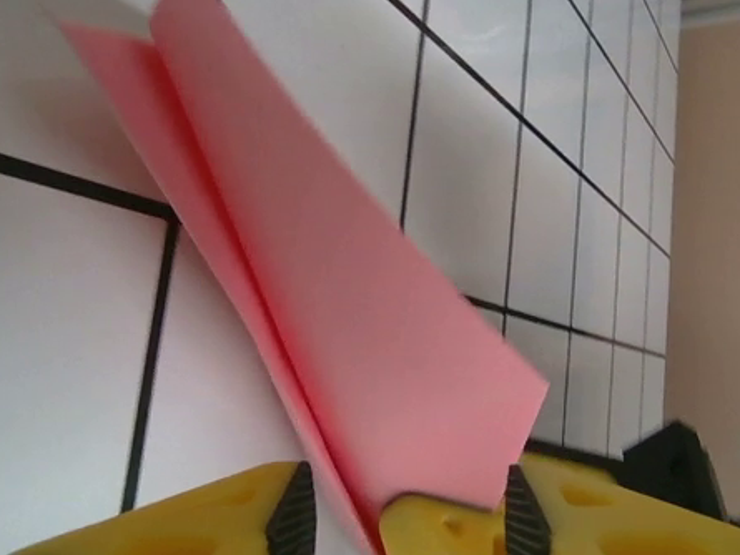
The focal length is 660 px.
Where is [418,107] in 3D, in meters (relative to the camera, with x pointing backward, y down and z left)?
(-0.252, -0.066, -0.019)

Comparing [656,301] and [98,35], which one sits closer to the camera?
[98,35]

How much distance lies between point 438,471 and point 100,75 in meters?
0.116

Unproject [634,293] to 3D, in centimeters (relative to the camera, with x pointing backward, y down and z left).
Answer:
(-53.6, 1.3, -22.0)

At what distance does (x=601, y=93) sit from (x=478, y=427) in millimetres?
371

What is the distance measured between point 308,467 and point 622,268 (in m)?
0.463

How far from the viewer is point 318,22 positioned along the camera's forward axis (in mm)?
204

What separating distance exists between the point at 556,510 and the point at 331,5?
17.9 centimetres

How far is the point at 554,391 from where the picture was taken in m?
0.383

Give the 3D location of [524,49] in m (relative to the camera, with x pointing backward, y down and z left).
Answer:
(-0.338, -0.120, -0.081)

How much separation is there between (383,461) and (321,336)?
0.037m

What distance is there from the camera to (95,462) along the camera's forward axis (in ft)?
0.485

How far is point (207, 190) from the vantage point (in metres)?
0.146

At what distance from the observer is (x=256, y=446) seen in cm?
18.8

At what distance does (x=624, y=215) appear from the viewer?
503mm

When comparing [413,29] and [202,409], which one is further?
[413,29]

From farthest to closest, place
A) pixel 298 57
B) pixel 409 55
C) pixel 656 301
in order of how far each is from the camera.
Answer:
pixel 656 301
pixel 409 55
pixel 298 57

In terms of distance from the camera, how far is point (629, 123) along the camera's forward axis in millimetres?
513

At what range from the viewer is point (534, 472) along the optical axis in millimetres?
84

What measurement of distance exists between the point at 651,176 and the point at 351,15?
44.3 cm

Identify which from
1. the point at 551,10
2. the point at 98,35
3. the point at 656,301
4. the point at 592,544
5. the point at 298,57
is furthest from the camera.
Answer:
the point at 656,301

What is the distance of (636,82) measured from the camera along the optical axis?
532mm

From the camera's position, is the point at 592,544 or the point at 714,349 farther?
the point at 714,349
